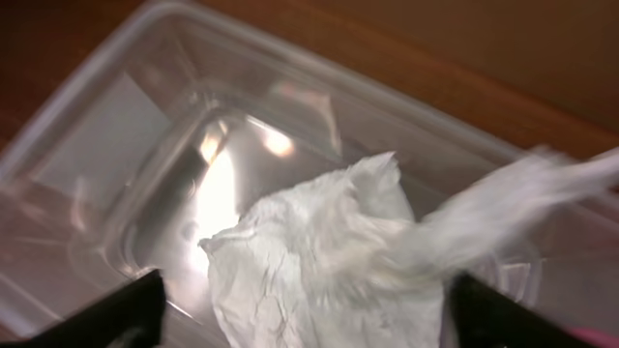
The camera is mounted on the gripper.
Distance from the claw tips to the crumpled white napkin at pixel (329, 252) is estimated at 12.7 centimeters.
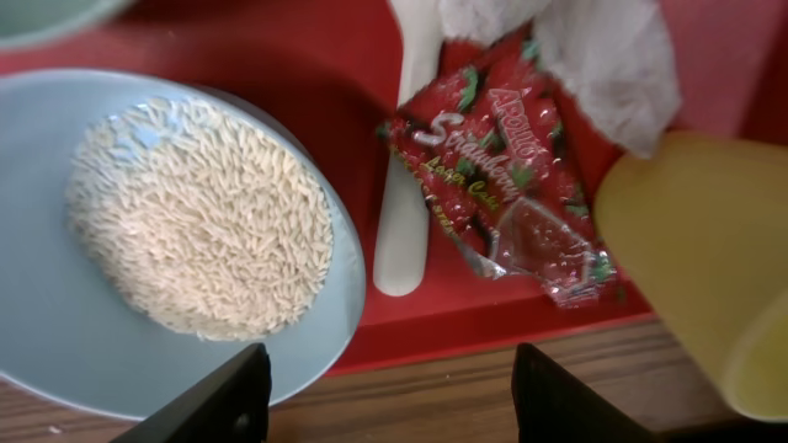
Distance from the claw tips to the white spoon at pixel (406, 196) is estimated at 7.7 centimeters.
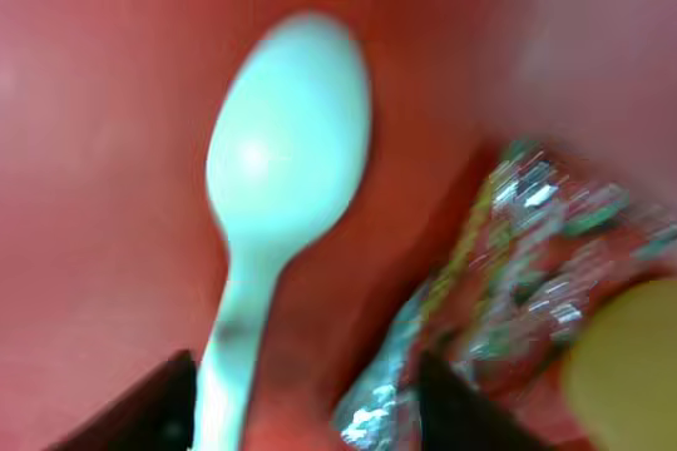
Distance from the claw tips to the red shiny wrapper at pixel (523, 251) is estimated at 6.4 centimeters.
